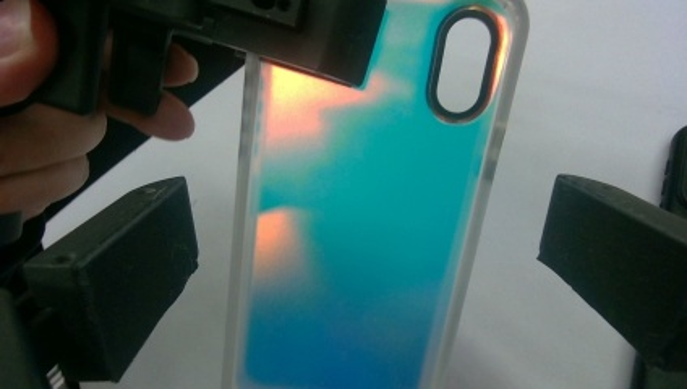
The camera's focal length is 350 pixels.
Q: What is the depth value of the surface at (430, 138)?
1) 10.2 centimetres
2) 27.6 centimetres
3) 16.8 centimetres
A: 1) 10.2 centimetres
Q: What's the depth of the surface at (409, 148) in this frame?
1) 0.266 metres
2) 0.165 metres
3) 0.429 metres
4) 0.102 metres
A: 4) 0.102 metres
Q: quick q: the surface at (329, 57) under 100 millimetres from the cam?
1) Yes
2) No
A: 1) Yes
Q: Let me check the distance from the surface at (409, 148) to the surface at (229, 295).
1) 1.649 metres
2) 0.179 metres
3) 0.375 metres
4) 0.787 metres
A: 2) 0.179 metres
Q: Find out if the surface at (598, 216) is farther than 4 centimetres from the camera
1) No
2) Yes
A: 2) Yes
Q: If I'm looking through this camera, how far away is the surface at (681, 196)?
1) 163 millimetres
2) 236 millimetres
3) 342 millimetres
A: 1) 163 millimetres
